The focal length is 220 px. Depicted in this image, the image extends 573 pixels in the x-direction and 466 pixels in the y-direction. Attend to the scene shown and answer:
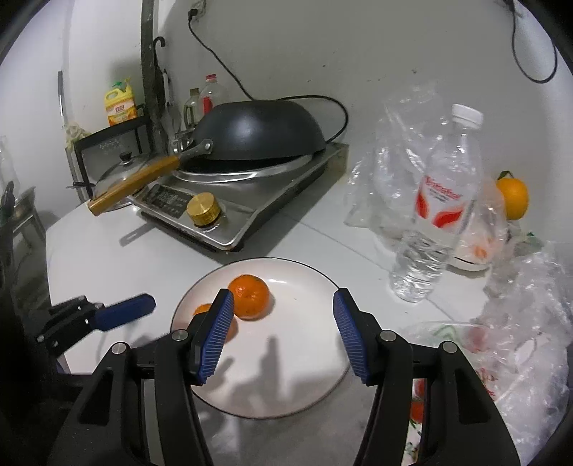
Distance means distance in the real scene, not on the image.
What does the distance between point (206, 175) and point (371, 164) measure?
0.832ft

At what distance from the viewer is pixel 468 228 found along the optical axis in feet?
0.781

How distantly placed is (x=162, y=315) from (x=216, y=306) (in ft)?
0.593

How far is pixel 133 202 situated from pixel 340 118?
0.512m

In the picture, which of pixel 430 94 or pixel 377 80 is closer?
pixel 430 94

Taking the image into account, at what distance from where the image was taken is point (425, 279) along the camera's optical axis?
0.212 meters

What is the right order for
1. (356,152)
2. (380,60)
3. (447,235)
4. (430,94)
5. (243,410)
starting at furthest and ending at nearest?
(356,152), (380,60), (430,94), (447,235), (243,410)

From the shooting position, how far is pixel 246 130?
1.144 feet

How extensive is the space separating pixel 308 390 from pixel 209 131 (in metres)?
0.415

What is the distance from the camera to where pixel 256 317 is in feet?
0.724

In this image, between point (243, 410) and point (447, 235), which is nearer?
point (243, 410)

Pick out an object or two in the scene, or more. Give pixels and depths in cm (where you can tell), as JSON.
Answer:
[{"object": "bag", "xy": [417, 409]}, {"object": "orange", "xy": [513, 197]}, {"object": "water bottle", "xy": [435, 212]}, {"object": "plate", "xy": [304, 358], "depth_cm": 18.4}]

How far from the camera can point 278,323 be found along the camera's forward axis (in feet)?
0.710

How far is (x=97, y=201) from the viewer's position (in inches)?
9.89

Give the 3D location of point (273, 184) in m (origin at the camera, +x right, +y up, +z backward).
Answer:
(-0.014, 0.071, -0.309)

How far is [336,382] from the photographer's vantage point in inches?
5.57

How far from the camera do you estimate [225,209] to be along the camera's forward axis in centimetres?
26.9

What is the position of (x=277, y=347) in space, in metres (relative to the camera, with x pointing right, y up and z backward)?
(-0.006, -0.109, -0.195)
